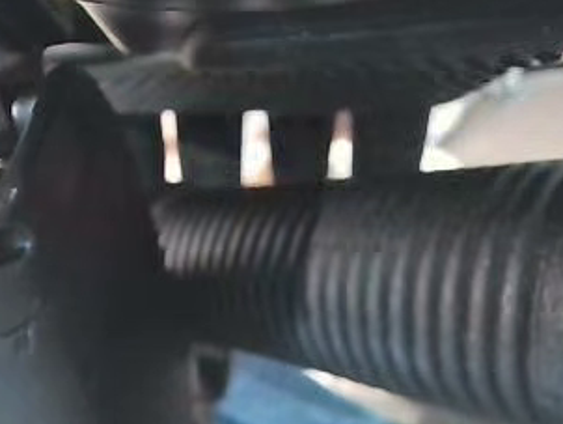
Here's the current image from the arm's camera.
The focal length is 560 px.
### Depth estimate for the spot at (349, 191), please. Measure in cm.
The depth is 8.0cm.

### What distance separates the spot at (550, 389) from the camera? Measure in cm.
Estimated at 6.3cm.

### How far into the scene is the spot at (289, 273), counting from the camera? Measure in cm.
7.7cm.

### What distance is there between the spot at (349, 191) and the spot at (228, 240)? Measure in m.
Around 0.019m, point to point.

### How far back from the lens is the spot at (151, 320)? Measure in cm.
7.7cm, roughly.

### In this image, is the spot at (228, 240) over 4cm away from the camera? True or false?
true

